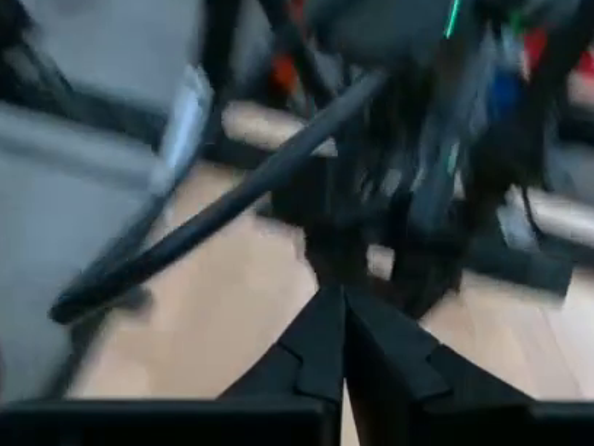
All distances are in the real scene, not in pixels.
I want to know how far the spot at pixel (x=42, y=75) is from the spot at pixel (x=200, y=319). 0.37 m
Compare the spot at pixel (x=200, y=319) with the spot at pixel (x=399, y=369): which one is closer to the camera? the spot at pixel (x=399, y=369)
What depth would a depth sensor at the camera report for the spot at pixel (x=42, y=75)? 0.54 m
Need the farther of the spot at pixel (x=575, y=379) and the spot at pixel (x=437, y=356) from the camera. the spot at pixel (x=575, y=379)
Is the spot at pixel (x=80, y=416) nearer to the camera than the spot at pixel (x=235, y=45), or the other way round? the spot at pixel (x=80, y=416)
